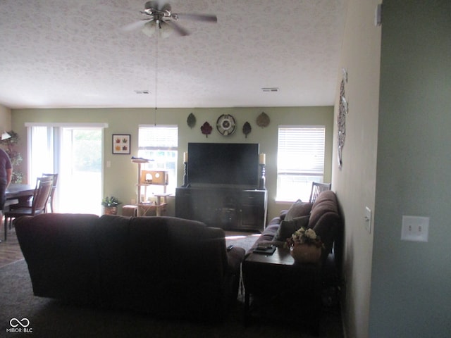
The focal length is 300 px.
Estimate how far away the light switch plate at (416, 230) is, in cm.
126.4
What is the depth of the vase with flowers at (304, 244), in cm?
225.2
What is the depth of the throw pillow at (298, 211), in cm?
378.1
